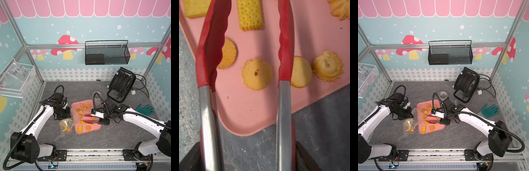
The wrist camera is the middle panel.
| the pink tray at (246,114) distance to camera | 0.214 metres. |
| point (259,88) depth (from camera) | 0.207 metres. |
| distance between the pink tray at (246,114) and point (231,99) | 0.028 metres. |
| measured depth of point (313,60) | 0.222 metres. |
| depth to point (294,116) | 0.227 metres. |
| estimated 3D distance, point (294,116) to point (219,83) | 0.115 metres. |
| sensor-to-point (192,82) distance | 0.203 metres. |
